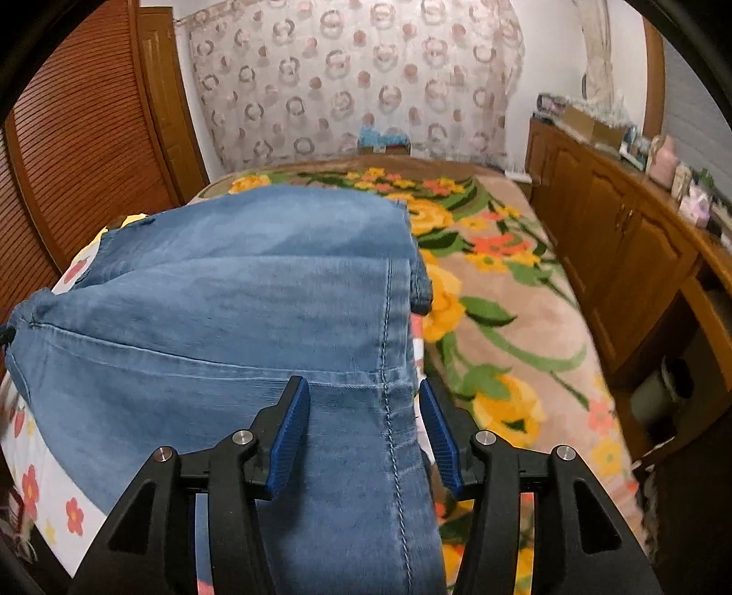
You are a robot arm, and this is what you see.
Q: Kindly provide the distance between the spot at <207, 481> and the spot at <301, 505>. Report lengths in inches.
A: 2.0 in
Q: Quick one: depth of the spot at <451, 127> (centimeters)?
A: 143.4 cm
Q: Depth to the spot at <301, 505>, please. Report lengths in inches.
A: 3.9 in
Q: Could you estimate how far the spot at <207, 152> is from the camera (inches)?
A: 66.8 in
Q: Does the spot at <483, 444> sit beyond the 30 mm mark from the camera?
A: yes
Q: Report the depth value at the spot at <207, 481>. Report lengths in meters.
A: 0.062 m
